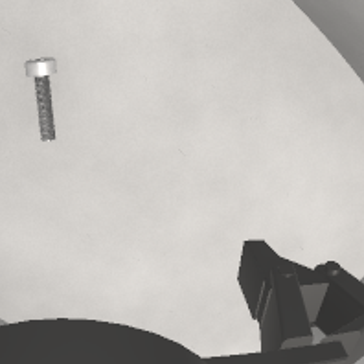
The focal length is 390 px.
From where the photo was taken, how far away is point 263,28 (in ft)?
0.397

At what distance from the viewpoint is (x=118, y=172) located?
0.133 meters

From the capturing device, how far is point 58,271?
0.145 meters

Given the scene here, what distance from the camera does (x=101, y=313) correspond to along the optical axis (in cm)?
15.8

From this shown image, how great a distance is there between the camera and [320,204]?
0.154 metres

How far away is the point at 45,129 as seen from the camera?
0.377 feet

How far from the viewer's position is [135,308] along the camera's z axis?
0.524ft
